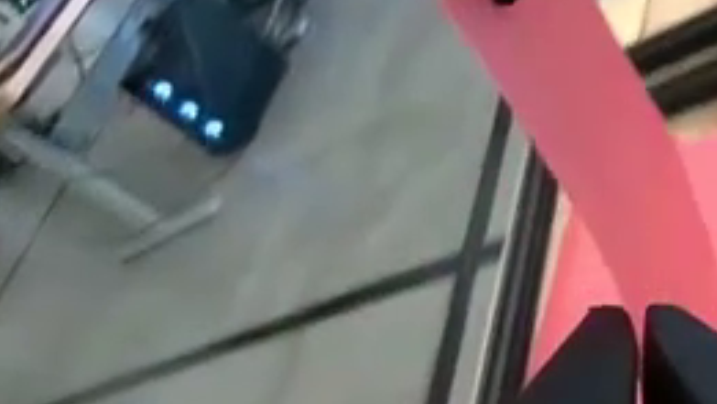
pixel (17, 193) distance from viewpoint ... 19.3 ft
range to pixel (715, 133) ... 1.7 ft
Euclidean distance pixel (410, 377) to pixel (405, 20) ... 5.7 ft
depth reading for pixel (303, 86) ... 12.3 ft
depth at pixel (405, 20) ... 11.2 ft
pixel (284, 42) camera distance ... 13.8 ft
d(pixel (284, 42), pixel (17, 193)) ... 8.0 ft
farther object (pixel (493, 26) | pixel (410, 377)) ... pixel (410, 377)
